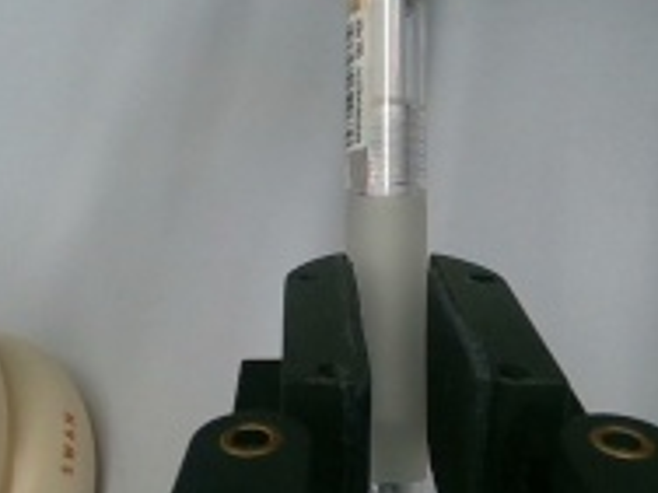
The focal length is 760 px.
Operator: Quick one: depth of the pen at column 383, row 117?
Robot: 9.2 cm
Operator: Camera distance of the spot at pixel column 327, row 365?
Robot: 7.7 cm
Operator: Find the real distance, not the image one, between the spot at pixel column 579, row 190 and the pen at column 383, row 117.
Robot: 11.3 cm
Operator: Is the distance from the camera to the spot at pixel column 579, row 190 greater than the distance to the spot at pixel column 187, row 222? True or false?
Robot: False
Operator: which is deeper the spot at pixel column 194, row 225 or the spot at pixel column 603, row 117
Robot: The spot at pixel column 194, row 225
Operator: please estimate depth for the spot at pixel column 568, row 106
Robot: 20.2 cm
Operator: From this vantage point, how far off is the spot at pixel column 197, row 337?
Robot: 22.0 cm
